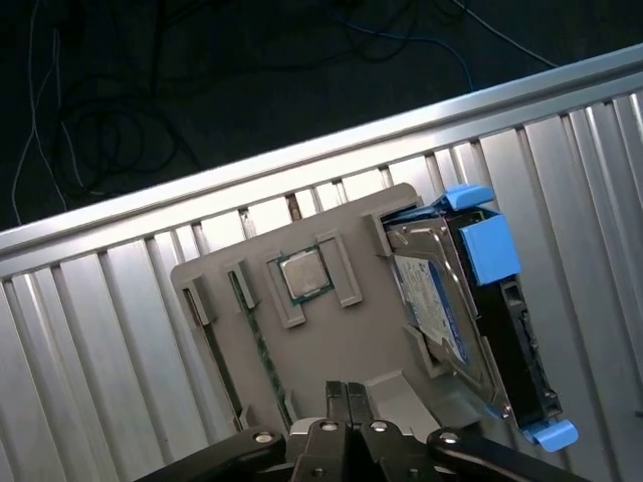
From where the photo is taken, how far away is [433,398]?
319mm

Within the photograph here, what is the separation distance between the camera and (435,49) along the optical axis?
3.684 ft

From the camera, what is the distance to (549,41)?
3.716 ft

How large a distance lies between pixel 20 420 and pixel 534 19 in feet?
4.661

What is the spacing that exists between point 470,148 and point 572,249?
120mm

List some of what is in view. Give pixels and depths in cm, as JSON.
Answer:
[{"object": "memory stick", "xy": [259, 351], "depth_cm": 29.3}, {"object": "disk", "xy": [434, 302], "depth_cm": 22.6}, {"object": "grey holder tray", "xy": [332, 342], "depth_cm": 31.7}, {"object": "processor chip", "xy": [303, 274], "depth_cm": 30.6}]

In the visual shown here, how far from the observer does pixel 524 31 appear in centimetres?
113.0

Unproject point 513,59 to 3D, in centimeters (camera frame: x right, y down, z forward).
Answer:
(55.3, -53.7, 113.2)

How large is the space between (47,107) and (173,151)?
1.221ft

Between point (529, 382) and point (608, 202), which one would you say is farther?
point (608, 202)

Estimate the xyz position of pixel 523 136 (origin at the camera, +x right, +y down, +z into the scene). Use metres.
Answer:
(0.168, -0.092, 0.327)

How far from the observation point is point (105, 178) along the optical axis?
1107mm

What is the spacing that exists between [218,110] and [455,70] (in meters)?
0.682

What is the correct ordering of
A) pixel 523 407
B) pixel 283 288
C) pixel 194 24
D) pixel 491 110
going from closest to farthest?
pixel 523 407, pixel 283 288, pixel 491 110, pixel 194 24

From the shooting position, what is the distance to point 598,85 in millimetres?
326

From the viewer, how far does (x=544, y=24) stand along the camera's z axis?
113.0 centimetres

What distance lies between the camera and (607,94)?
325 millimetres

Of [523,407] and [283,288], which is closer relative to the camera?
[523,407]
